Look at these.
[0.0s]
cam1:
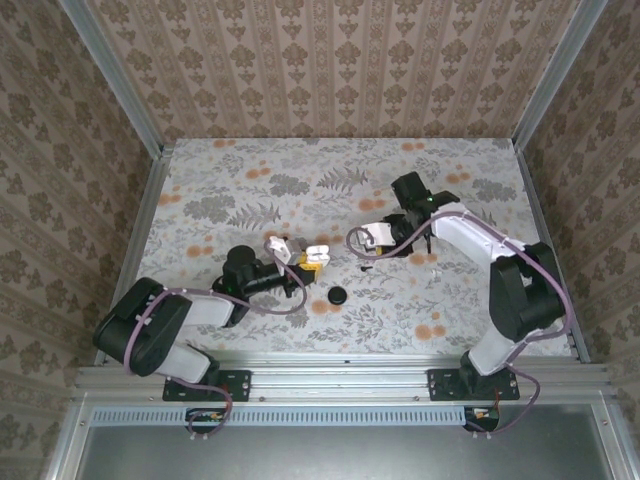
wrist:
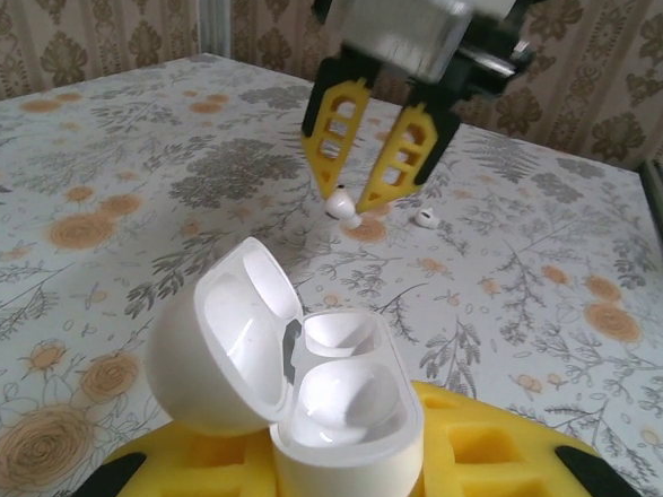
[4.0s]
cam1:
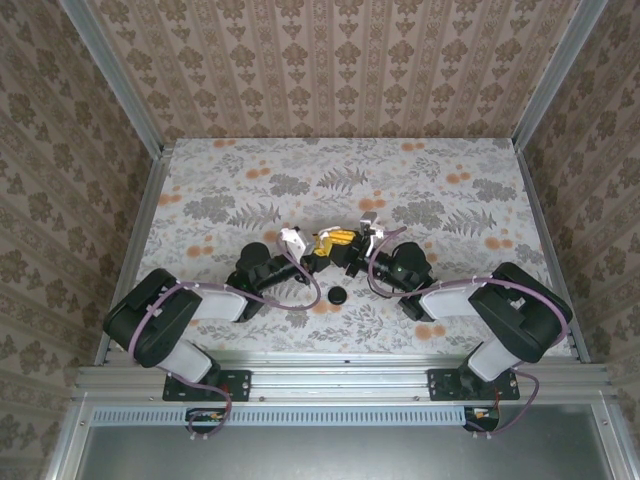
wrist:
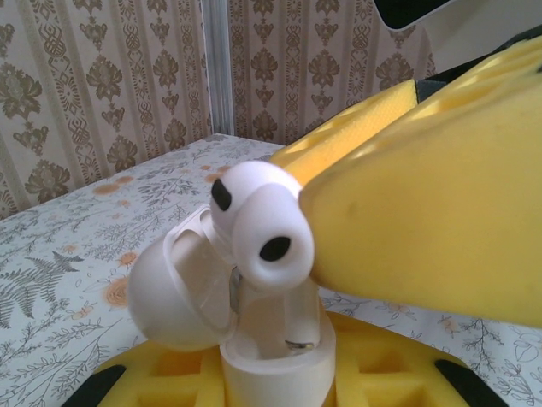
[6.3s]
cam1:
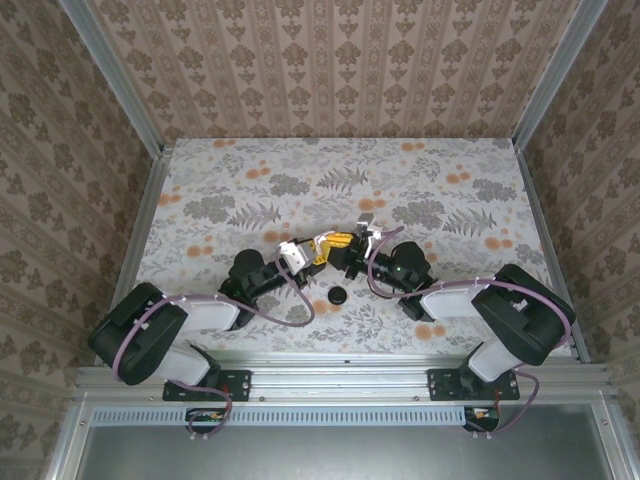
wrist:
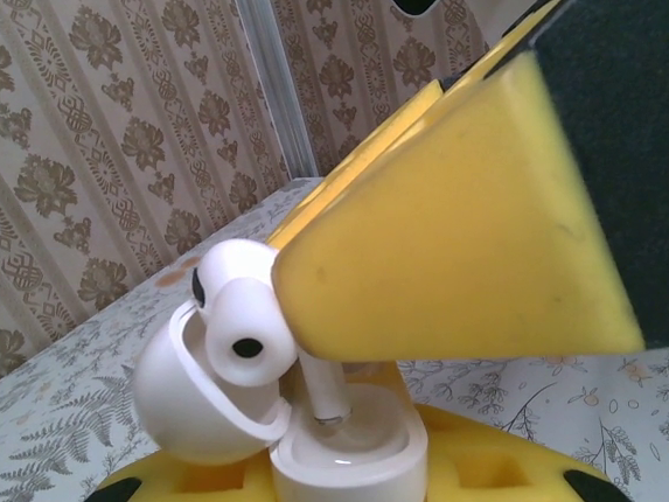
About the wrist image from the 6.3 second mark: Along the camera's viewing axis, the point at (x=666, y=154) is 5.0 cm out.
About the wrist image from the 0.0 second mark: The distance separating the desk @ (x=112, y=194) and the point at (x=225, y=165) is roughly 11.0 cm.
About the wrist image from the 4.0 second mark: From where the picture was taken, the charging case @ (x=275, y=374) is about 5.1 cm away.
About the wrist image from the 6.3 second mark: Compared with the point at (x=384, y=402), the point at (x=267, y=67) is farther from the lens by 73.0 cm.
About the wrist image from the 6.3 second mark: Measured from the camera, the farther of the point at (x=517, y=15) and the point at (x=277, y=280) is the point at (x=517, y=15).
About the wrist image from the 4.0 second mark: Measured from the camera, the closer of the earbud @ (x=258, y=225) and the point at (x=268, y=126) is the earbud @ (x=258, y=225).
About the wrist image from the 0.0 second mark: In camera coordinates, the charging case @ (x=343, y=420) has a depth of 6.3 cm.
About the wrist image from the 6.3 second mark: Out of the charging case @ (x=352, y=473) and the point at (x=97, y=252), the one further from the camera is the point at (x=97, y=252).
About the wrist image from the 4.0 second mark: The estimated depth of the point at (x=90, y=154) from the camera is 57.4 cm.
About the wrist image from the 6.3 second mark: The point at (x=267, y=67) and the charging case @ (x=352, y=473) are 82.9 cm apart.
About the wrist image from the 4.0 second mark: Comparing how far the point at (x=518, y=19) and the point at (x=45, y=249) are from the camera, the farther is the point at (x=45, y=249).
